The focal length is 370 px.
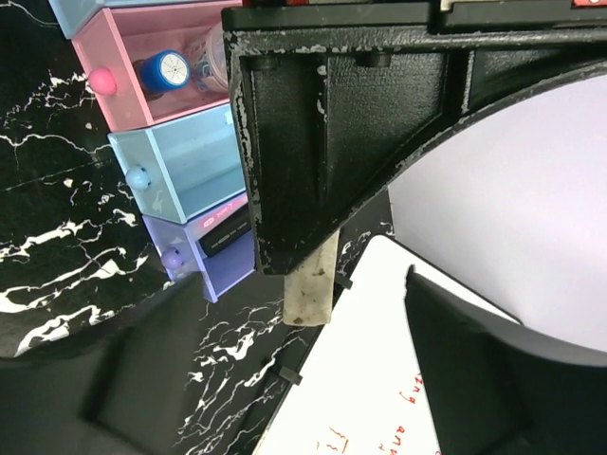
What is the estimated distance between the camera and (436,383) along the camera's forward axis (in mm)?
111

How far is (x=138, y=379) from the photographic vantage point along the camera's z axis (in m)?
0.090

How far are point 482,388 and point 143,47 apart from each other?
1.168ft

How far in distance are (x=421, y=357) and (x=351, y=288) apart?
1.362ft

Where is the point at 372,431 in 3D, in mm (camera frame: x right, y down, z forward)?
(87, 268, 493)

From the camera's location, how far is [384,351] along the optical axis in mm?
524

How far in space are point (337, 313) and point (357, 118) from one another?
1.467 ft

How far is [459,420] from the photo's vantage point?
0.311 feet

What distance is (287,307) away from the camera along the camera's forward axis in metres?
0.150

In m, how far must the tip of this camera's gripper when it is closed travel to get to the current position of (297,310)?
0.013

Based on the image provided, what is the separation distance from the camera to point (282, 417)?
473 mm

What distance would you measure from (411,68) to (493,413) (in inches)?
3.27

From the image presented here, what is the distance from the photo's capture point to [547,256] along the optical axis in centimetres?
51.0

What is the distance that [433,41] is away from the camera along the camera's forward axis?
0.276 ft

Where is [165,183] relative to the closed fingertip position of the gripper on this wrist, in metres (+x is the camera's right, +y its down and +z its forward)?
(-0.104, -0.055, 0.127)

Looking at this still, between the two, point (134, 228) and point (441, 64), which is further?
point (134, 228)

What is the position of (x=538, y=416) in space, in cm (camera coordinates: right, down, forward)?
(3.9, 3.2, 6.3)

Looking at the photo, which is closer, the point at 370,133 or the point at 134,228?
the point at 370,133

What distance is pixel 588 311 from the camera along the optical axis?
0.505 meters

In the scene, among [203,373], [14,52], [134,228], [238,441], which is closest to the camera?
[14,52]

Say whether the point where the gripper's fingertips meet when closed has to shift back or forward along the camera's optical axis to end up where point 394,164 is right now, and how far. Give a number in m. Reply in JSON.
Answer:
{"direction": "back", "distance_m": 0.040}

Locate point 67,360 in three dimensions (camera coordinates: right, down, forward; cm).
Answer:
(-4.3, 2.3, 6.6)

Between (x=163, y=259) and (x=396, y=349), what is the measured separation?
0.357 meters

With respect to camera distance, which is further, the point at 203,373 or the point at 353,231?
the point at 353,231

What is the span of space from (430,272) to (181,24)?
0.460 meters

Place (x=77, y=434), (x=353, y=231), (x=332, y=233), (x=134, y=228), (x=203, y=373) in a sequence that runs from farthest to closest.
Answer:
1. (x=353, y=231)
2. (x=203, y=373)
3. (x=134, y=228)
4. (x=332, y=233)
5. (x=77, y=434)

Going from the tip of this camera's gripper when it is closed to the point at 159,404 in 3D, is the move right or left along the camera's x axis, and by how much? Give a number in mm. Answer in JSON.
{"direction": "left", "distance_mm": 39}
